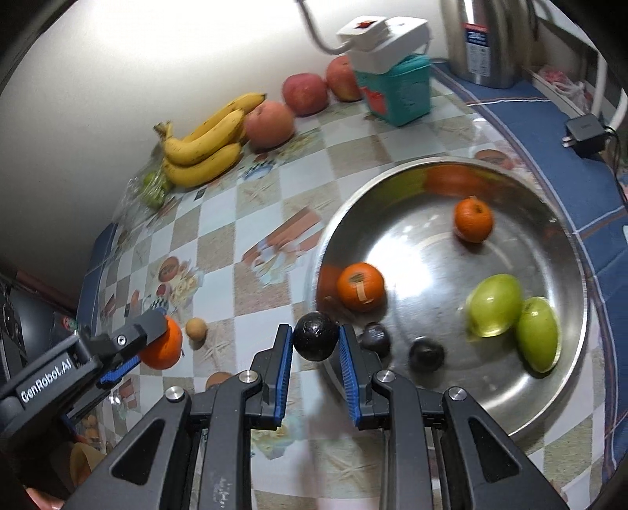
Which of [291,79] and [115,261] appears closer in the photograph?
[291,79]

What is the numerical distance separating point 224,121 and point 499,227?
374 millimetres

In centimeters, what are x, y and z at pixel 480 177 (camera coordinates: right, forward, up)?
(14.9, 16.4, 8.3)

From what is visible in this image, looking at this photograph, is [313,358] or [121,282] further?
[121,282]

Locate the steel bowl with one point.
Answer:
[565,376]

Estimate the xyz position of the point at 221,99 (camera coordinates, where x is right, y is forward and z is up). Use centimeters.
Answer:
(-17.1, 34.5, 32.2)

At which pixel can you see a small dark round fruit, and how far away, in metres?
(314, 339), 0.115 metres

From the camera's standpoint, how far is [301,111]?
0.313 meters

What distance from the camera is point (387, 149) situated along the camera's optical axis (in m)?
0.242

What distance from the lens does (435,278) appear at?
0.581ft

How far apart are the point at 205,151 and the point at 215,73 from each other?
0.173 metres

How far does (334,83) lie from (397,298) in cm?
32.1

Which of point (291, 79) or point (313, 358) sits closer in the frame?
point (313, 358)

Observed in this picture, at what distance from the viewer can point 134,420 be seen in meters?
0.239

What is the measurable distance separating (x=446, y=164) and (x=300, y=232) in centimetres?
15.8

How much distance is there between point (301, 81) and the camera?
28.2cm

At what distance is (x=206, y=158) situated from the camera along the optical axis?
329mm

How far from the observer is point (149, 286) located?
1.051ft

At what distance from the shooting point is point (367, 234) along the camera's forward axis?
0.203m
